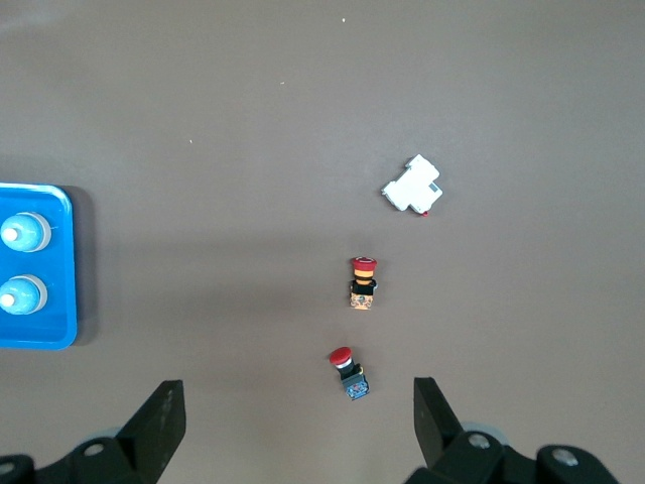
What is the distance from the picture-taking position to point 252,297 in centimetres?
63.3

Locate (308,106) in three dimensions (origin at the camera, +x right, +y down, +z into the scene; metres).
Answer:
(-0.024, -0.208, 0.592)

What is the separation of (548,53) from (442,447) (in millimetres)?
643

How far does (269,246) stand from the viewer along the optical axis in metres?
0.622

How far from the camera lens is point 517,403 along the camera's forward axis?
64.4 centimetres

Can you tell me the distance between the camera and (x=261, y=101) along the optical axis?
1.945 ft

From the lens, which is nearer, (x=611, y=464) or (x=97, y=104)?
(x=97, y=104)

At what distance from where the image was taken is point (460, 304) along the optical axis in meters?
0.625

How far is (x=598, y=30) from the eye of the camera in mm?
565

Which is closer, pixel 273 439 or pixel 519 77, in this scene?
pixel 519 77

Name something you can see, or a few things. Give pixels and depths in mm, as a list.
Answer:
- tray [46, 314]: 644 mm

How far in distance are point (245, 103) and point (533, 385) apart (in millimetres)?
649

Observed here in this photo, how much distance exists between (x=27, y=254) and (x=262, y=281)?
388mm

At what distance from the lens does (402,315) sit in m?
0.630

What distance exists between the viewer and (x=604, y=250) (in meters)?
0.607

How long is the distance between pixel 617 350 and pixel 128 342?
0.804 metres

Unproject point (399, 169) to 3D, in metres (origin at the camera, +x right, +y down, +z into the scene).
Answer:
(0.115, -0.113, 0.600)
